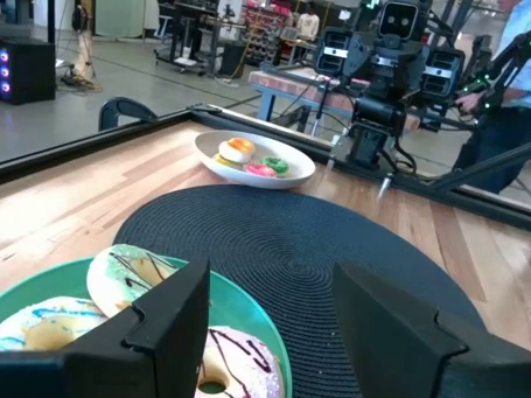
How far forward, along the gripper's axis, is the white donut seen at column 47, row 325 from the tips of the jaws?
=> 3.7 inches.
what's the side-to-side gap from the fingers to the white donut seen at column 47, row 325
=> 5.1 inches left.
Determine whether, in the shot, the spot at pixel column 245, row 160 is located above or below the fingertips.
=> Above.
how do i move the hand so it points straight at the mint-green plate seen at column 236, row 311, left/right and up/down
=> 0.7 inches left; 4.4 inches down.
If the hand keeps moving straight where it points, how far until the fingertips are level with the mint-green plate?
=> 5.8 inches.
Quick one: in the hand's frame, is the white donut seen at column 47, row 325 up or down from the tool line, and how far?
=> 3.4 inches down.
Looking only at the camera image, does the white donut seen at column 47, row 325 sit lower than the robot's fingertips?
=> Yes.
